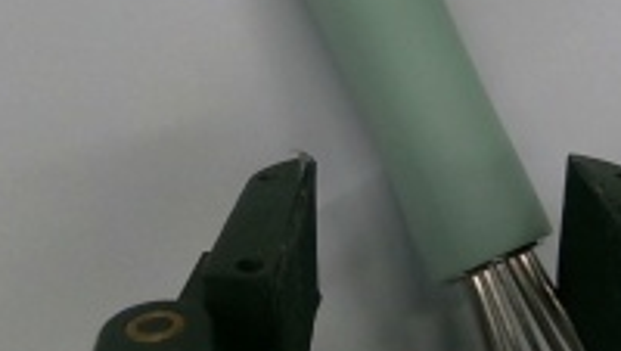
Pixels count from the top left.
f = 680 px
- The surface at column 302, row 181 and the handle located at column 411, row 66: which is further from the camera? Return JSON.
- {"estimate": "handle located at column 411, row 66"}
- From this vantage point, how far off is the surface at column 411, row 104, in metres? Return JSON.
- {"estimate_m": 0.119}
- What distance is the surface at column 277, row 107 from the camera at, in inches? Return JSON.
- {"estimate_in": 5.3}
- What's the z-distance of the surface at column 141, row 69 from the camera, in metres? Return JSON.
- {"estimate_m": 0.136}
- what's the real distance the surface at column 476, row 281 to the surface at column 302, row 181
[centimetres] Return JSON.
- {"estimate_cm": 3.0}
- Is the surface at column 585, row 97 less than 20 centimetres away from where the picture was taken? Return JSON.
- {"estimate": true}
